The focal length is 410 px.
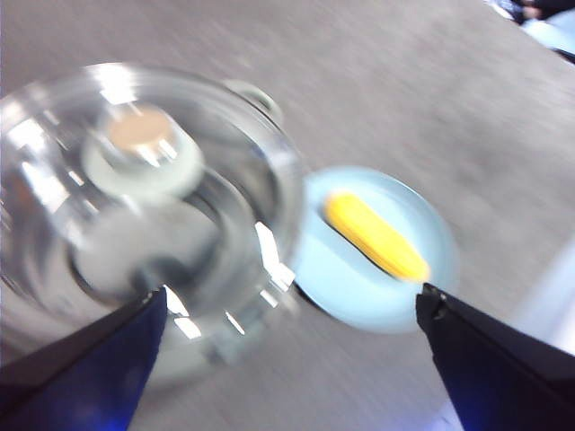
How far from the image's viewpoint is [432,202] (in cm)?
52.8

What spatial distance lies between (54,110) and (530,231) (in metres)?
0.550

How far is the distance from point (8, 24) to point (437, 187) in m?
0.607

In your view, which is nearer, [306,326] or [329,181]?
[306,326]

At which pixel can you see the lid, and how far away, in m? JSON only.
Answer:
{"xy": [136, 180], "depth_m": 0.266}

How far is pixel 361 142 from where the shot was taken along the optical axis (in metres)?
0.556

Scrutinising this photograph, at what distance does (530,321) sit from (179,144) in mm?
431

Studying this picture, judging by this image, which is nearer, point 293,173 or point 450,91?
point 293,173

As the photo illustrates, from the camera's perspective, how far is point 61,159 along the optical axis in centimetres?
31.6

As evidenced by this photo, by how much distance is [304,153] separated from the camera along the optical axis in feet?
1.724

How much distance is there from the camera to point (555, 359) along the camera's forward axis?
2.71 inches

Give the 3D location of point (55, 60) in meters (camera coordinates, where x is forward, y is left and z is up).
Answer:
(0.517, 0.301, 0.196)

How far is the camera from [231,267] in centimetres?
38.3

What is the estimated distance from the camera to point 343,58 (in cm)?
64.1

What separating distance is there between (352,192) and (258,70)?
23.4cm

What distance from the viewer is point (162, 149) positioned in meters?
0.256

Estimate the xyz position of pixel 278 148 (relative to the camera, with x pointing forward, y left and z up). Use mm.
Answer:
(361, 13, 60)

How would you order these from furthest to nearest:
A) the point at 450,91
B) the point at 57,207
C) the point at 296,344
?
the point at 450,91, the point at 296,344, the point at 57,207
